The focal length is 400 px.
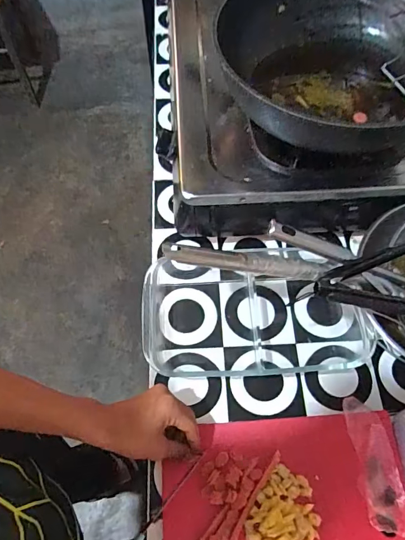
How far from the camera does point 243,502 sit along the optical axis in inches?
16.73

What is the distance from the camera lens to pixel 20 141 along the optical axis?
2.005 m

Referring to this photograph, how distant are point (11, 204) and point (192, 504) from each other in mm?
1650

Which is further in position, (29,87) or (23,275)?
(29,87)

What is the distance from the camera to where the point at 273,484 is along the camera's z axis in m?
0.438

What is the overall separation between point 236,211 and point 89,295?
41.10 inches

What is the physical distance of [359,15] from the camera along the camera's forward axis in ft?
1.913

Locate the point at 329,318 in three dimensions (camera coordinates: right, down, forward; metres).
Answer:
(0.179, 0.069, 0.550)

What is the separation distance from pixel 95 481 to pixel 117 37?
227.9 centimetres

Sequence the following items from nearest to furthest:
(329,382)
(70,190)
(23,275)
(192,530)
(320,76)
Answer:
(192,530)
(329,382)
(320,76)
(23,275)
(70,190)

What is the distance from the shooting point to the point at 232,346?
1.750 feet

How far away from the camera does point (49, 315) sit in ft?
4.841

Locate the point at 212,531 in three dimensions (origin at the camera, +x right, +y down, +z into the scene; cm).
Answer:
(1.1, 28.9, 41.7)

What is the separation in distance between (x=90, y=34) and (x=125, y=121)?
28.68 inches

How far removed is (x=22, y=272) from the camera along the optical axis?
1614mm

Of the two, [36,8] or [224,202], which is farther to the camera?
[36,8]

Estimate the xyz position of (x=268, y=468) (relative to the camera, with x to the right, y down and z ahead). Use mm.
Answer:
(77, 234, 448)

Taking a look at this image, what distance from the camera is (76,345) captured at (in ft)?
4.755

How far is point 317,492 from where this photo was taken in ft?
1.427

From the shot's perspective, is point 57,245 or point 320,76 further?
point 57,245

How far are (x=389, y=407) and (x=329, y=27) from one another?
1.777 feet

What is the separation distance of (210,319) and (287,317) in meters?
0.108

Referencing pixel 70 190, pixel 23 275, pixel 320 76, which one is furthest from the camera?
pixel 70 190
